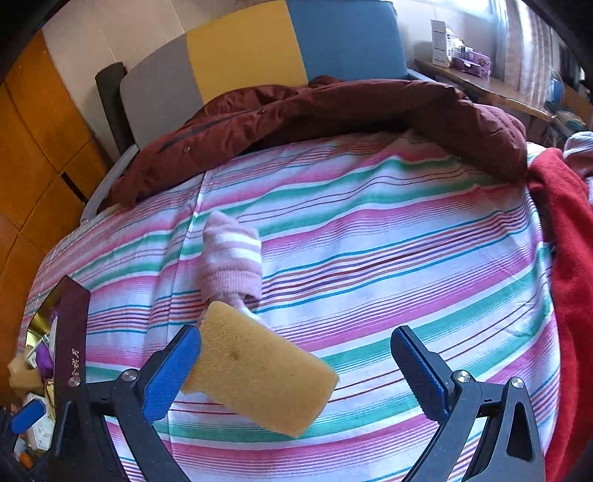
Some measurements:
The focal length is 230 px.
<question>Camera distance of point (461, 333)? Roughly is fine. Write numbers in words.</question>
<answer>Thirteen centimetres.</answer>
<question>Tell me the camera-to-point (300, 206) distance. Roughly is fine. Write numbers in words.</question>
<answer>Twenty-three centimetres.</answer>
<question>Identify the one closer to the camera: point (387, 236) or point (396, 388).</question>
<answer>Point (396, 388).</answer>
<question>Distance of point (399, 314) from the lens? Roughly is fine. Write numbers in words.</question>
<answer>Fifteen centimetres.</answer>
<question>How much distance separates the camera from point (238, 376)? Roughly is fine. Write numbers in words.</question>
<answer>Ten centimetres.</answer>
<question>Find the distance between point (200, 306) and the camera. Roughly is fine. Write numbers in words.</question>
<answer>Nineteen centimetres.</answer>
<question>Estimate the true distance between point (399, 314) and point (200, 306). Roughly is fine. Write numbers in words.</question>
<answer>Sixteen centimetres.</answer>
